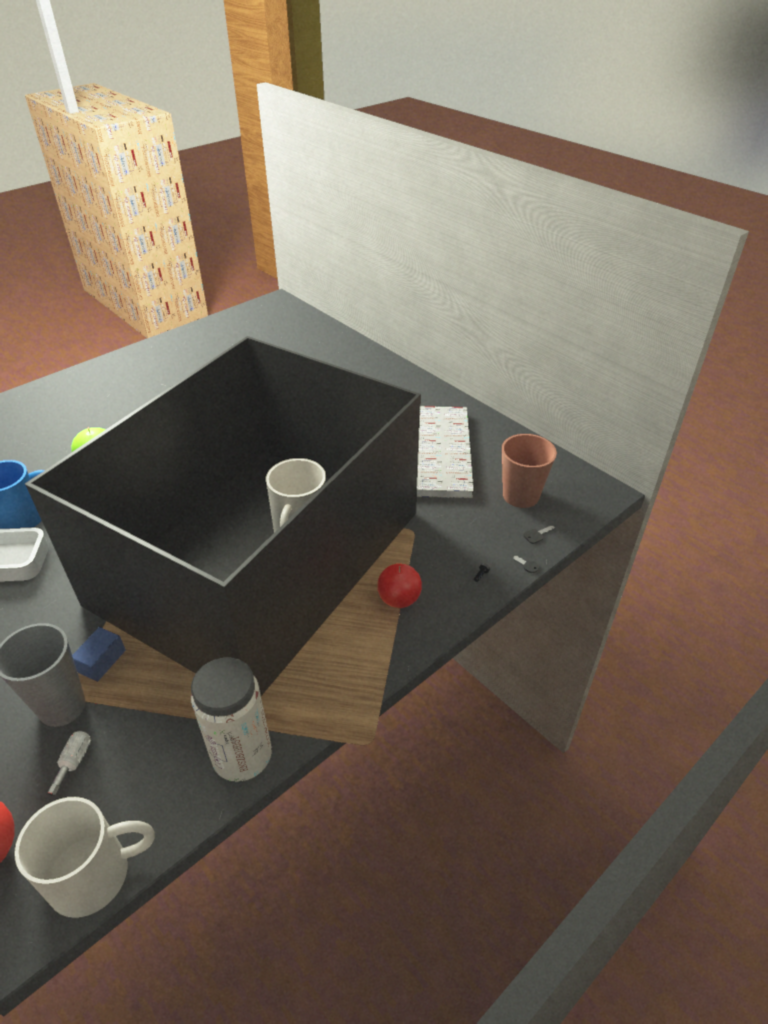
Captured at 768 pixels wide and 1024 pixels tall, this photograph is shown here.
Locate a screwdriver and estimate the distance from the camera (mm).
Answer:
(70, 758), 787 mm

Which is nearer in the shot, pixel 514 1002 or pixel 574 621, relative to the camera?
pixel 514 1002

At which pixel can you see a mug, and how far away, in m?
(69, 847), 0.733 m

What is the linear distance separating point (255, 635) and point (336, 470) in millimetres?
405

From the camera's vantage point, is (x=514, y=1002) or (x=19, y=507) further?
(x=19, y=507)

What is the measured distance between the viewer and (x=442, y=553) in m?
1.04

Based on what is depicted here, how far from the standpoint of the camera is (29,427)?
127.3 centimetres

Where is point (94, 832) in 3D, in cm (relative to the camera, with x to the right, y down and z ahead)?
(-29.9, 33.1, 73.4)

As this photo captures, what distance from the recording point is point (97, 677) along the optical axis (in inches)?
34.57

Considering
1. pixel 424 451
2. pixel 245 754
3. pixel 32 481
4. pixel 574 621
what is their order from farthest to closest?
pixel 574 621
pixel 424 451
pixel 32 481
pixel 245 754

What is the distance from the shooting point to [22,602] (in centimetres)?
97.7

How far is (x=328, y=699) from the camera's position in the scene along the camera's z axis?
2.835ft

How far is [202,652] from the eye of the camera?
838mm

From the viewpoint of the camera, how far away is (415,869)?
1495 millimetres

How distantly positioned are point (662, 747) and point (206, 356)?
54.11 inches

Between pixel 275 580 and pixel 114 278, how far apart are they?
2739 mm

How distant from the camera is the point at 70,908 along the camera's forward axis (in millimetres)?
672

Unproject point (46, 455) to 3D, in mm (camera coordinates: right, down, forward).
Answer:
(-576, -96, 1214)

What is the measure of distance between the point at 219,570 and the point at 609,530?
59.5cm
